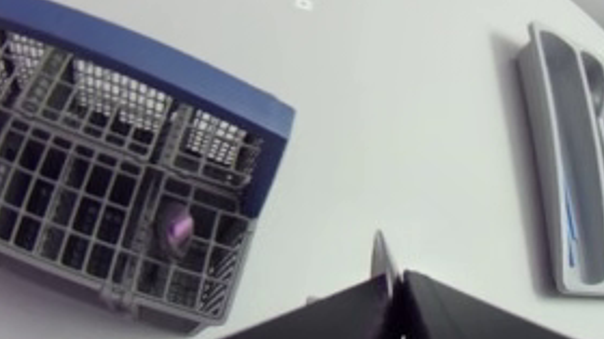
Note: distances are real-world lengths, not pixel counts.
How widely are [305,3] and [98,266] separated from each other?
0.381 meters

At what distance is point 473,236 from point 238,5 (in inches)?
13.38

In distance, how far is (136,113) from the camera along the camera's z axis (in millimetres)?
283

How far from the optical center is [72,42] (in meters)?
0.170

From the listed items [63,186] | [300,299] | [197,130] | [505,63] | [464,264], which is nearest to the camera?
[63,186]

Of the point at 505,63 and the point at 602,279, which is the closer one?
the point at 602,279

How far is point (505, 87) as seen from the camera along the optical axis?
585mm

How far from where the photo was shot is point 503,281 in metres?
0.459

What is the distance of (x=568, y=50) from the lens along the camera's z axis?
596mm

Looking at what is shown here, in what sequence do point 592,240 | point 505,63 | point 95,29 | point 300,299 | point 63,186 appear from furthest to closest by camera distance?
point 505,63 > point 592,240 > point 300,299 > point 63,186 > point 95,29

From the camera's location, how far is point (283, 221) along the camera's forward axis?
0.410 metres

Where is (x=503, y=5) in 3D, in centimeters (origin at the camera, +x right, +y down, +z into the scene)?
(30.0, -25.2, 66.8)

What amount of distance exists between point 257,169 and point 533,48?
1.606 ft

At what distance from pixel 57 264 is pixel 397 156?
0.342 meters

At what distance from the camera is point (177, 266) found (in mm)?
246

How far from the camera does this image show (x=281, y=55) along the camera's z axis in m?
0.481

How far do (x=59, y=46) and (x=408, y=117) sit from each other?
392 mm

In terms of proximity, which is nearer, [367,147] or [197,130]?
[197,130]

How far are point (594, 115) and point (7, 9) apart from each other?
0.630 metres

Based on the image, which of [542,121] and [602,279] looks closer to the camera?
[602,279]

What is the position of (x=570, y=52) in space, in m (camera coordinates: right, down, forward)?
(0.370, -0.165, 0.595)

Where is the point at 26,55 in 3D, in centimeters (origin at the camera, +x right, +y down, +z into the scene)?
(-17.8, -6.9, 27.0)

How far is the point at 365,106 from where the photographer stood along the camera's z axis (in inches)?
19.32
